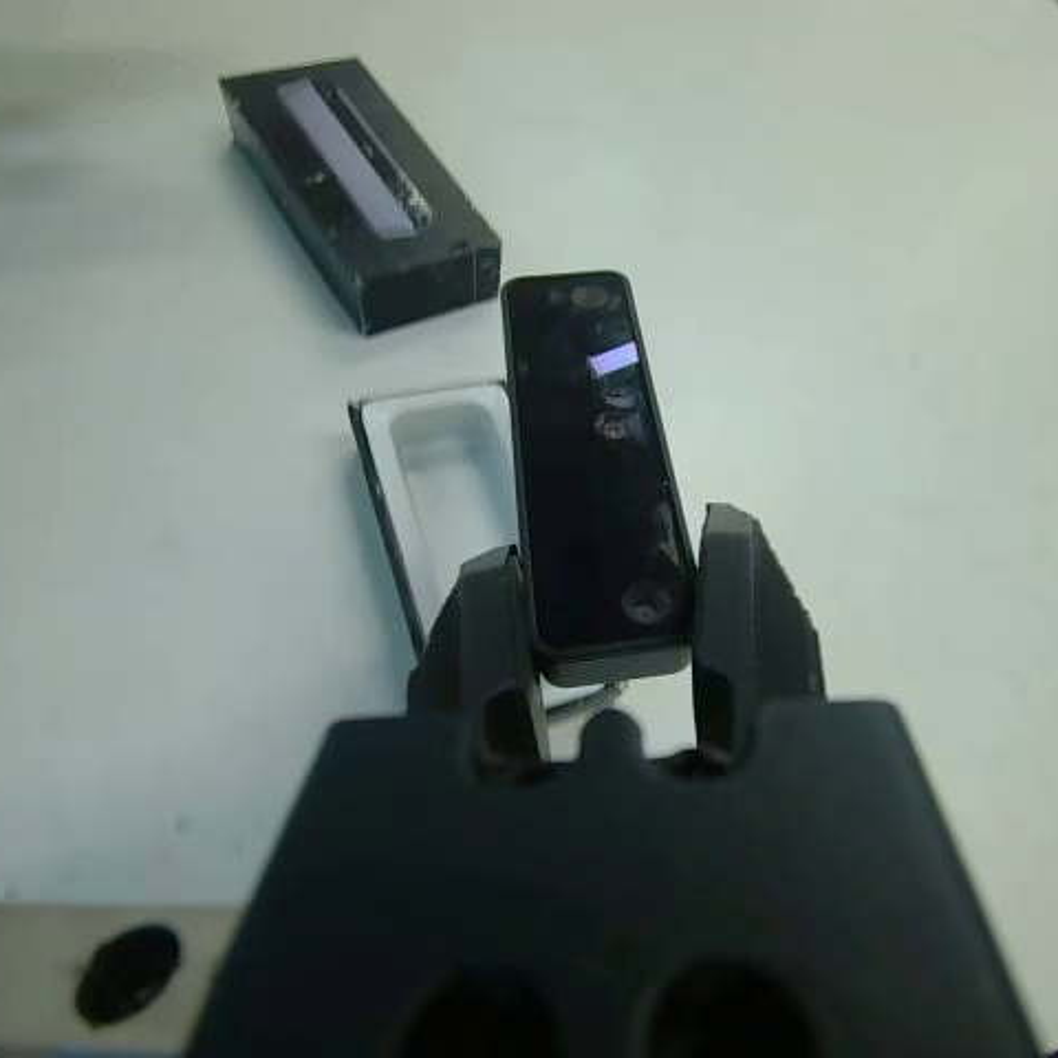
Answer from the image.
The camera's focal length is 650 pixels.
Query: How far should the jaws open to grab the box at (400, 243) (m)? Digits only.
Result: 0.056
Query: Could you estimate how far the box at (400, 243) is from the camera (m)? Digits only.
Result: 0.212
